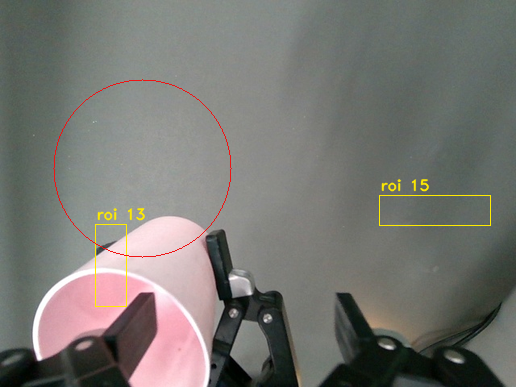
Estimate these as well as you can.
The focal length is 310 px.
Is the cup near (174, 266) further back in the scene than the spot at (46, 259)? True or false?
false
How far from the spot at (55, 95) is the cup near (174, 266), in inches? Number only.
19.0
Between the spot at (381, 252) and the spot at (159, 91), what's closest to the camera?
spot at (159, 91)
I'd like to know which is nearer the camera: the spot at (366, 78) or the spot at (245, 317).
spot at (245, 317)
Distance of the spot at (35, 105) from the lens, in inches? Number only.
19.6
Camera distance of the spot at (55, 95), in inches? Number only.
19.4
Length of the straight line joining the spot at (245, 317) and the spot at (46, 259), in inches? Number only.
23.6
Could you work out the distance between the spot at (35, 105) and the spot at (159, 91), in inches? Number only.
8.0
